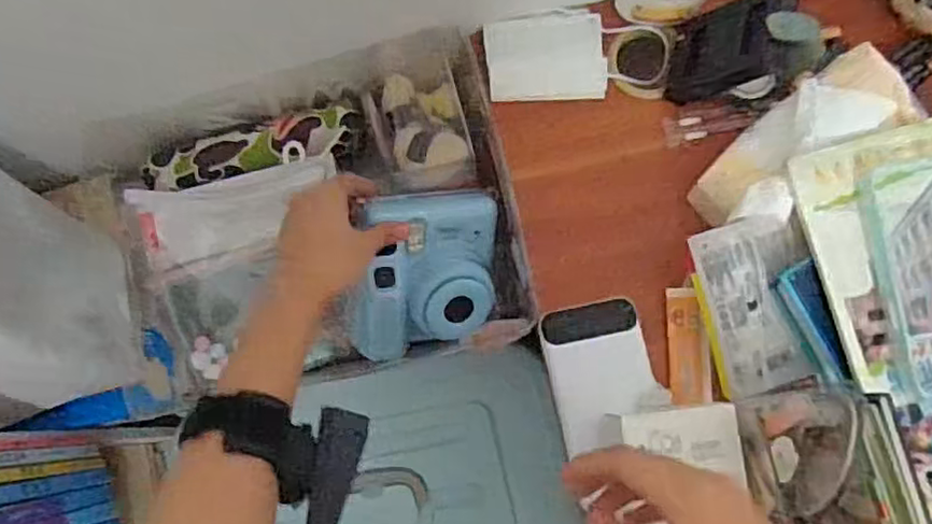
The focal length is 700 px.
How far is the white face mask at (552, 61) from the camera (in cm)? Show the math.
Endpoints: (485, 59), (606, 59)
Actual span ≈ 8.9 cm
Span in the image = 606 − 485 = 121 px
Distance from the camera = focal length × actual span / span in the image = 700 × 8.9 / 121 = 51.5 cm
